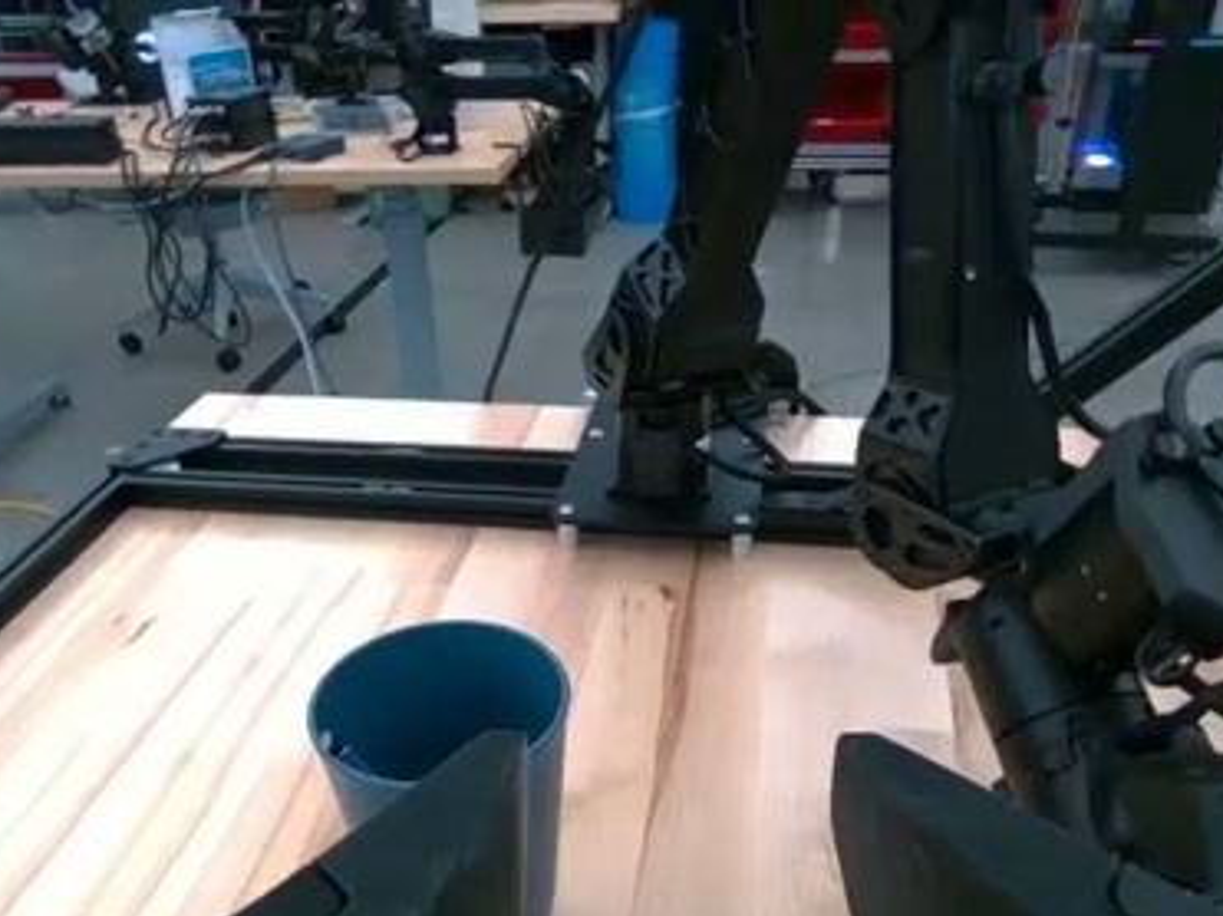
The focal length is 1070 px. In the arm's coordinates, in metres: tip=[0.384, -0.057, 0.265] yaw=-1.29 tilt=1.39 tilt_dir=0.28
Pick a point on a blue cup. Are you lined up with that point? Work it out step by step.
Blue cup: pixel (453, 680)
Spot straight below the gripper: below the image
Gap right in the image ≈ -0.063 m
Gap up in the image ≈ 0.246 m
Image right, in the arm's axes = (cos(yaw), sin(yaw)) = (cos(-1.29), sin(-1.29)) = (0.277, -0.961)
Image up, in the arm's axes = (-sin(yaw), cos(yaw)) = (0.961, 0.277)
Move = gap right · image right + gap up · image up = -0.063 · (0.277, -0.961) + 0.246 · (0.961, 0.277) = (0.219, 0.129) m
Target = tip + move = (0.384, -0.057) + (0.219, 0.129) = (0.603, 0.072) m
Distance to move = √(0.219² + 0.129²) = 0.254 m
Lined up (within 0.02 m)? 0.254 ≥ 0.02, so no
